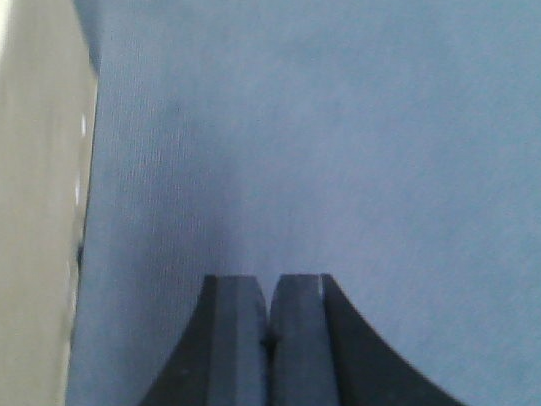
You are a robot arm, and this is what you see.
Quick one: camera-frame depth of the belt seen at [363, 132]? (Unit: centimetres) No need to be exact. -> 42 centimetres.
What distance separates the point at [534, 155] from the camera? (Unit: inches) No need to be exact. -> 17 inches.
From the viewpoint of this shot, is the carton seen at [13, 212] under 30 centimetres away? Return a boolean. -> True
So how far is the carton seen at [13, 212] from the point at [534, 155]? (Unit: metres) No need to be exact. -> 0.42 metres.
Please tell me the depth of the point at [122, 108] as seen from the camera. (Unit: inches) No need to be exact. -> 16 inches.
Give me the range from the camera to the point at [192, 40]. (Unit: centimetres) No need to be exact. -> 44 centimetres.
